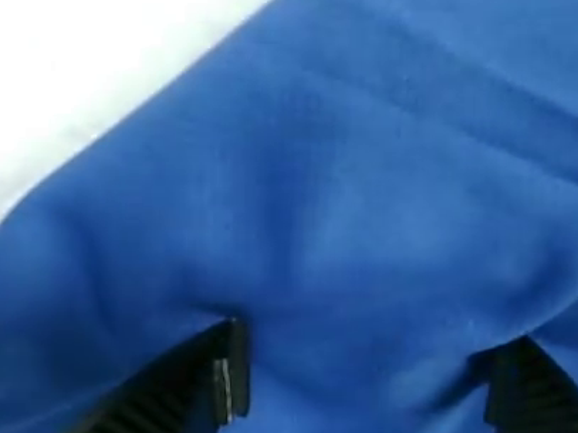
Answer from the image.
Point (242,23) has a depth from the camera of 4 inches.
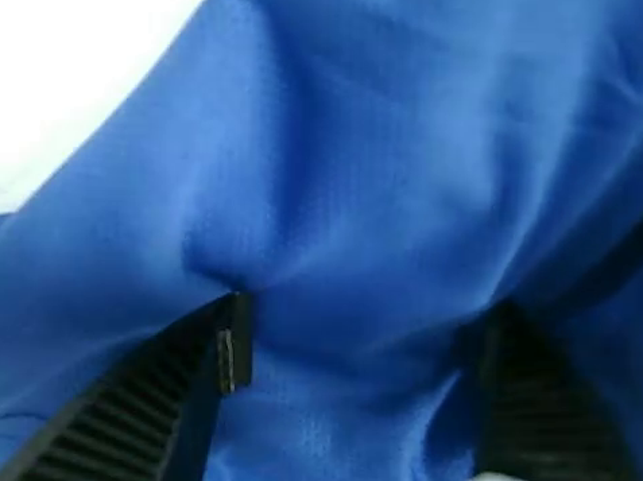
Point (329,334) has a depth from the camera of 5 inches.
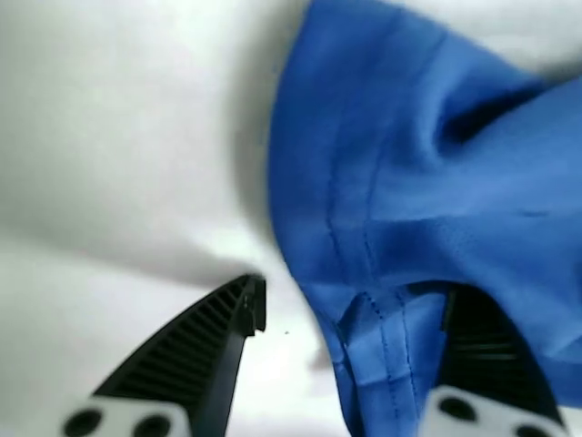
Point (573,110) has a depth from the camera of 3 inches.
